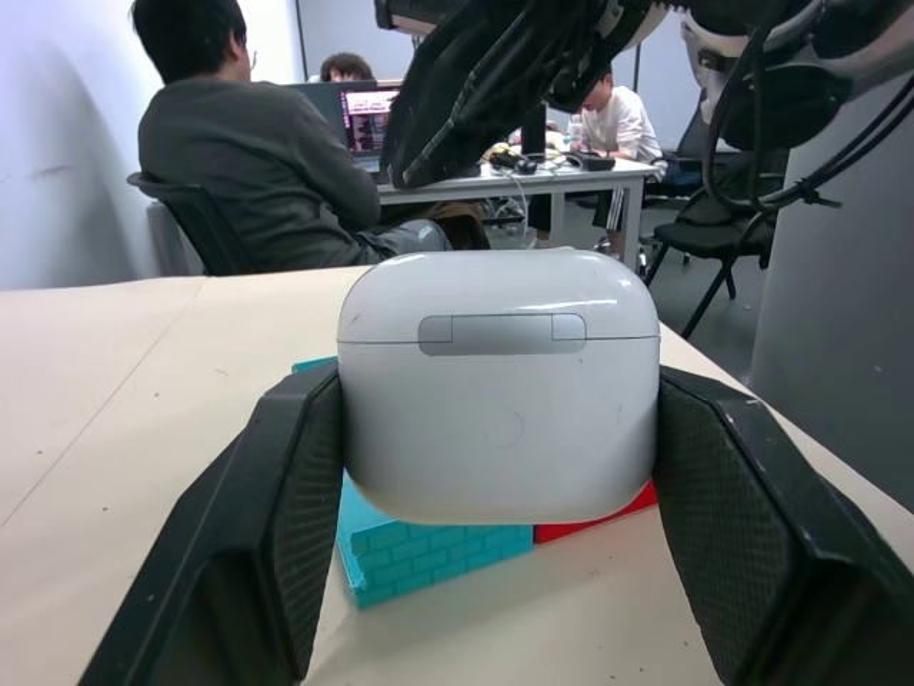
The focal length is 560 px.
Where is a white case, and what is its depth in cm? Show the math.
Pixel: (500, 372)
Edge pixels: (344, 390), (657, 385)
Size in pixels = √((657 − 344)² + (390 − 385)²) = 313 px
Real size ≈ 5.0 cm
Distance = focal length × real size / size in pixels = 560 × 5.0 / 313 = 8.9 cm
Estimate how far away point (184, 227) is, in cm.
95.8
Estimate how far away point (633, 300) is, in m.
0.09
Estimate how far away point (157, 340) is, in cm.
52.3
